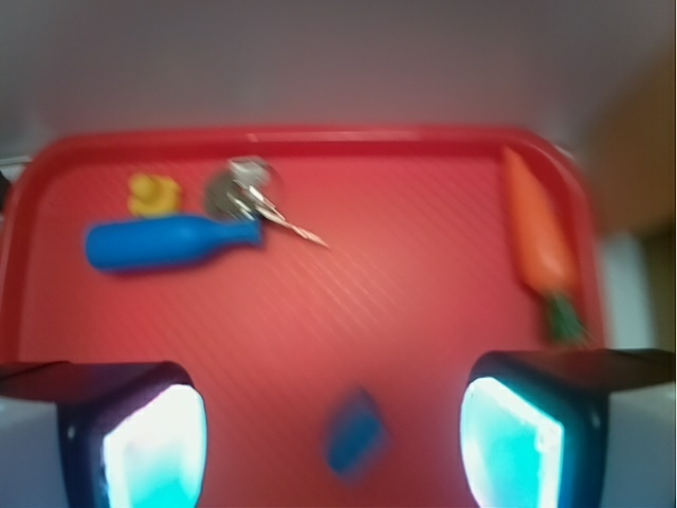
The z-distance from the camera to point (63,221) is 10.1 in.
The camera sees point (311,158) at a depth of 9.9 in.
From where the picture was taken, point (121,171) is about 10.2 in away.
The distance between the lens and point (489,220) is 9.3 in.
The distance from the camera to point (119,243) comes out to 8.8 in.
The depth at point (355,454) is 7.9 in.
Judging by eye, point (412,176) is 9.6 in from the camera.
The real-world distance between point (119,243) and point (412,176) is approximately 8.0 in.
